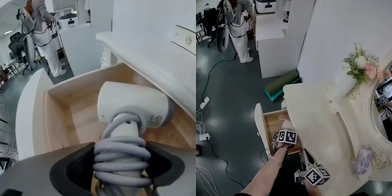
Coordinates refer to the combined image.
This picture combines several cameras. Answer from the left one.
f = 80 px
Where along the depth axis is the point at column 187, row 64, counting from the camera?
3.5 in.
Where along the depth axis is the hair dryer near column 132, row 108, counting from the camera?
3.2 in.
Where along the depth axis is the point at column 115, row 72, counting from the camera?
8.0 in.
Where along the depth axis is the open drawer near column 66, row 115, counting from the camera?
8.1 in.
